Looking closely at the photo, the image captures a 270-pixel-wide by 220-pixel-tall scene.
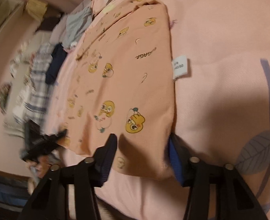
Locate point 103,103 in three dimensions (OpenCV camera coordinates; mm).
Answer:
(-46, -9, 174)

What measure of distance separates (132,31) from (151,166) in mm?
195

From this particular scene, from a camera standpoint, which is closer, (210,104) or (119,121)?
(210,104)

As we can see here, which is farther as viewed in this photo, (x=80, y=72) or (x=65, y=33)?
(x=65, y=33)

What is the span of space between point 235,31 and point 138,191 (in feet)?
0.63

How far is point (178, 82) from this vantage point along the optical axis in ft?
0.35

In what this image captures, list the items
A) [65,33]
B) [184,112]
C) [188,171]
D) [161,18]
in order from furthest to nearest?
[65,33], [161,18], [184,112], [188,171]

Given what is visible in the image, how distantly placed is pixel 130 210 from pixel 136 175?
0.183 ft

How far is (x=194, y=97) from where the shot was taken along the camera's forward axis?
0.304ft

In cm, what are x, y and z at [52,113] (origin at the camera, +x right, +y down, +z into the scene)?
(-44.9, 2.1, 55.5)

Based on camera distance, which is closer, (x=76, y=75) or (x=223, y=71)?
(x=223, y=71)

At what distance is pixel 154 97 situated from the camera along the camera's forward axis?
11.4cm

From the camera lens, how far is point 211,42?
0.09m

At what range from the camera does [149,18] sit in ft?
0.51

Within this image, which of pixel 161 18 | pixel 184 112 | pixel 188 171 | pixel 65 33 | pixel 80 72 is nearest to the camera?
pixel 188 171

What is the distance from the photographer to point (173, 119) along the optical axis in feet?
0.33

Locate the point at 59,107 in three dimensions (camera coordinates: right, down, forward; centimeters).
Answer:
(-32.3, -0.7, 44.5)

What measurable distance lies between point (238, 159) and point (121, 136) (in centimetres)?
11.6

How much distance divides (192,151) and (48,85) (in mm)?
967

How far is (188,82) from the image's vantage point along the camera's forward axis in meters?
0.10

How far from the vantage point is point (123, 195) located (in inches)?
4.80

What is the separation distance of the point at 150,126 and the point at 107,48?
19.0 cm

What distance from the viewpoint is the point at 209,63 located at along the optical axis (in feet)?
0.28
